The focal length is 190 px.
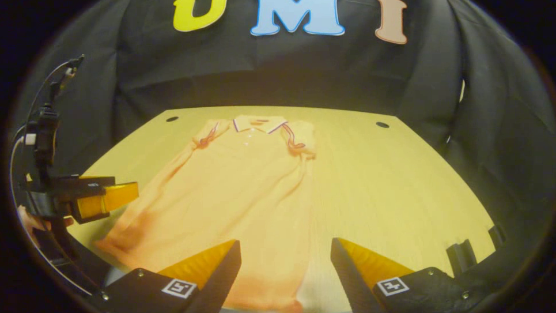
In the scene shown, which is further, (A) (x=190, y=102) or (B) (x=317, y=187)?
(A) (x=190, y=102)

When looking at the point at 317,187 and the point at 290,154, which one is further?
the point at 290,154

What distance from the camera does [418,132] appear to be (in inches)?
25.98

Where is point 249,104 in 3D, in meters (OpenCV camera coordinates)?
(-0.123, -0.254, 0.762)

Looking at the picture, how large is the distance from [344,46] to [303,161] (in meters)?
0.56

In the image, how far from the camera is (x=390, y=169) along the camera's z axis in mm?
378

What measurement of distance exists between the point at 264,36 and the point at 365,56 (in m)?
0.40

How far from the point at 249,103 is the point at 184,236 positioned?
65.8 centimetres

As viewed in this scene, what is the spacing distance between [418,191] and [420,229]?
11.4 centimetres

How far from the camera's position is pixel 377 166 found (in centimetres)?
38.7

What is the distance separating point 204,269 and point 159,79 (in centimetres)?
93.7

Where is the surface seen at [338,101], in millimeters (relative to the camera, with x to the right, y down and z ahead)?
(253, -266, 720)

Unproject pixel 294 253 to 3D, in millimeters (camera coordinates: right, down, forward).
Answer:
(21, 151, 220)

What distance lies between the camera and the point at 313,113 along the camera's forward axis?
68.2cm

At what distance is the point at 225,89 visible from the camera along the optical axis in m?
0.72

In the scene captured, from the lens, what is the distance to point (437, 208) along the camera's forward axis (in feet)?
0.85

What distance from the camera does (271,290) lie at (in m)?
0.17

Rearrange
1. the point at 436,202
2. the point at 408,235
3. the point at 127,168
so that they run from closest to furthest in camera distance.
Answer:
the point at 408,235, the point at 436,202, the point at 127,168

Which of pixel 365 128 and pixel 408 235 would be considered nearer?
pixel 408 235

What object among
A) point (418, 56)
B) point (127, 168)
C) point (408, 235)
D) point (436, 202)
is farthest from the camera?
point (418, 56)

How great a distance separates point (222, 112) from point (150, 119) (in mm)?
477

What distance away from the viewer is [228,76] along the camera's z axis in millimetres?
683

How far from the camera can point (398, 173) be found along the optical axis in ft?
1.19
